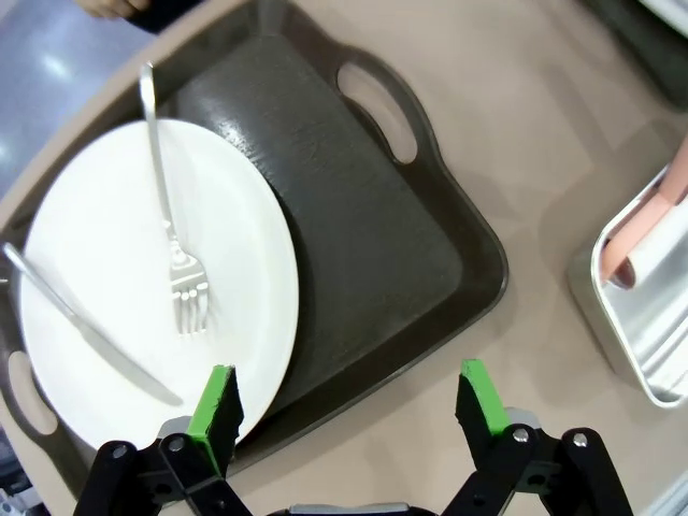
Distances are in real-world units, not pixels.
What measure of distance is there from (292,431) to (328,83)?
0.247 meters

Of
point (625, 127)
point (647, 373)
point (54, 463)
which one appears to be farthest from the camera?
point (54, 463)

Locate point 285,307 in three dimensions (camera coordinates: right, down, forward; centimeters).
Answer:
(-3.5, 2.7, 23.5)

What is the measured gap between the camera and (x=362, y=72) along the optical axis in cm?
26.3

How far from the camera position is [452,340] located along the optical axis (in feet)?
0.789

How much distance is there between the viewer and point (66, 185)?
272 mm

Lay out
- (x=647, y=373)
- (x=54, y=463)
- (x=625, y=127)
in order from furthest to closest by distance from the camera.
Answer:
(x=54, y=463), (x=625, y=127), (x=647, y=373)

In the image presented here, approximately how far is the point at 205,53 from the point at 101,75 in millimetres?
123

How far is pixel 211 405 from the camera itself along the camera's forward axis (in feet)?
0.359

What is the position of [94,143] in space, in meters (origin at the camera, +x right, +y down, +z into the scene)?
(-0.204, -0.098, 0.263)

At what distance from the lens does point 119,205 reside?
0.269 metres

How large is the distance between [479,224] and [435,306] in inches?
2.39

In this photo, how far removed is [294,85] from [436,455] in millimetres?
281

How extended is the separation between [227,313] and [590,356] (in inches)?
9.89

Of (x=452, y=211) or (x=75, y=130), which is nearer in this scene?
(x=452, y=211)

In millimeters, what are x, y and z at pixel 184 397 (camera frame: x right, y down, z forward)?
(-112, 93, 248)

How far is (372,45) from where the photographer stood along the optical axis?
265mm

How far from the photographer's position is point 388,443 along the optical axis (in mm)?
239

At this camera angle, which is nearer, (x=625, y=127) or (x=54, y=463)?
(x=625, y=127)

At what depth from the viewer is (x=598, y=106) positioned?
0.790ft

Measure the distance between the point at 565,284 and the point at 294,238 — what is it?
0.187 meters

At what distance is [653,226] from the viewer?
17.5 cm
